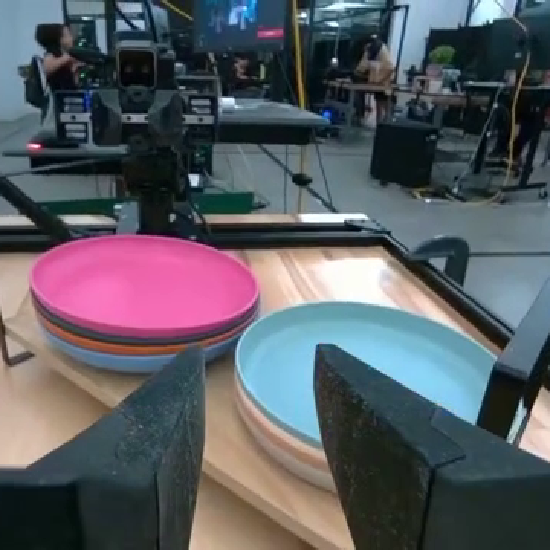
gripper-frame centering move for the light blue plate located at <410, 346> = right 140mm and down 131mm
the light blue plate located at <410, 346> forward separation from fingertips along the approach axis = 252mm
